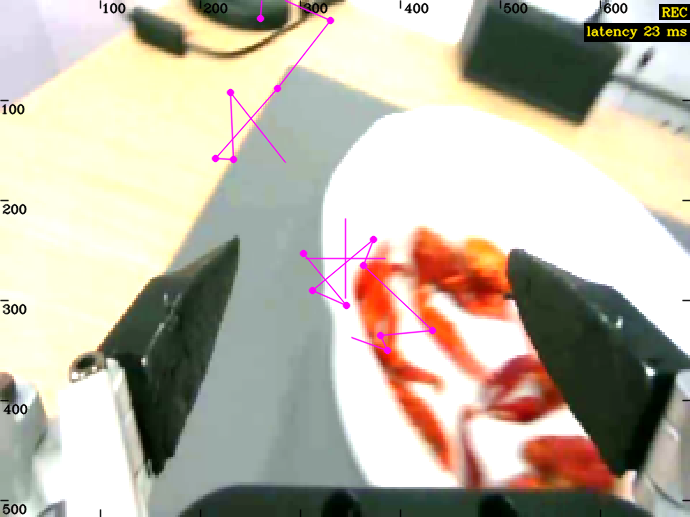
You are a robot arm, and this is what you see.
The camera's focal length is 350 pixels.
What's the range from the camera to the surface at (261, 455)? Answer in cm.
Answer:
The camera is 20.7 centimeters from the surface at (261, 455).
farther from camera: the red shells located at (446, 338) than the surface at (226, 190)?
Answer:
no
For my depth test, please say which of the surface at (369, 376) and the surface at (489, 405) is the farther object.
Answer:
That would be the surface at (489, 405).
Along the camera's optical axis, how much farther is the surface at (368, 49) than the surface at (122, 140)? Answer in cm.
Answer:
22.8 centimeters.
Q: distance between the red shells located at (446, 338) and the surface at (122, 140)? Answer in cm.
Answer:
That's roughly 30.9 centimeters.
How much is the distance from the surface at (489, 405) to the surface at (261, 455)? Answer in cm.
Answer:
Best guess: 15.1 centimeters.
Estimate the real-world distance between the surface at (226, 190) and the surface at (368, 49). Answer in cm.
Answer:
approx 33.8 centimeters
